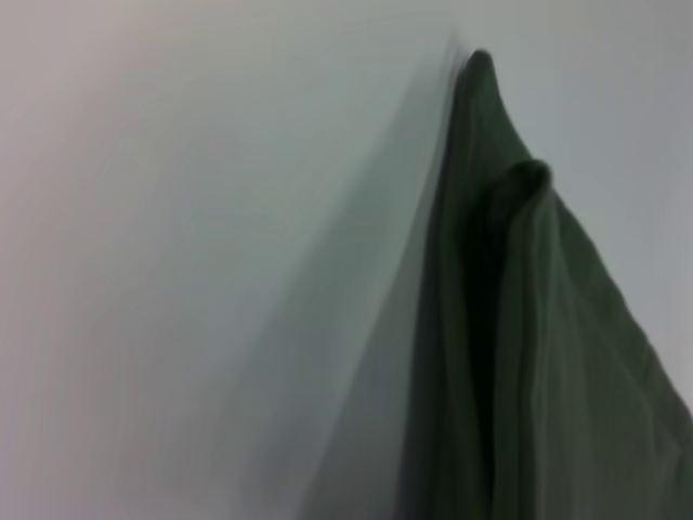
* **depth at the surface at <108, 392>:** 0.147 m
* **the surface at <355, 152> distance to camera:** 0.212 m
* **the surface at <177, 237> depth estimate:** 0.160 m
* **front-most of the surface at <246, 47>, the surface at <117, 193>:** the surface at <117, 193>
